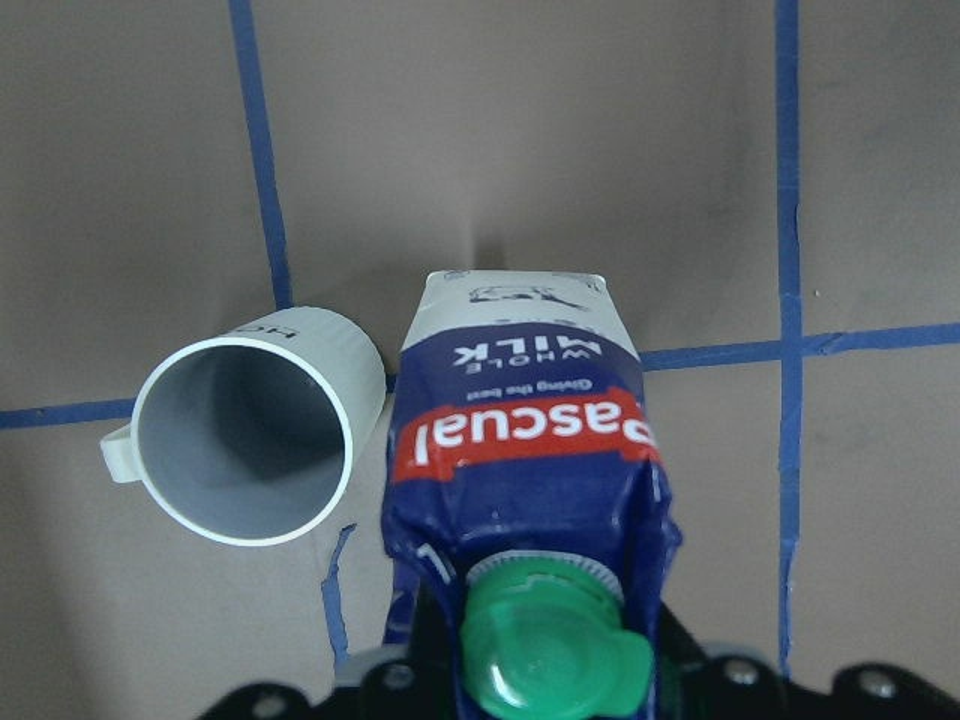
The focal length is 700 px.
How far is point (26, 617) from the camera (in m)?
0.39
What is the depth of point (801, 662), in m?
0.38
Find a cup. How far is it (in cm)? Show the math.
Pixel: (245, 435)
Edges: (184, 525), (324, 309)
Size in pixels = √((324 - 184)² + (525 - 309)²) = 257 px
Actual size ≈ 11.4 cm
Depth = focal length × actual size / size in pixels = 700 × 11.4 / 257 = 31.1 cm
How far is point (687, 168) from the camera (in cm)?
32.2
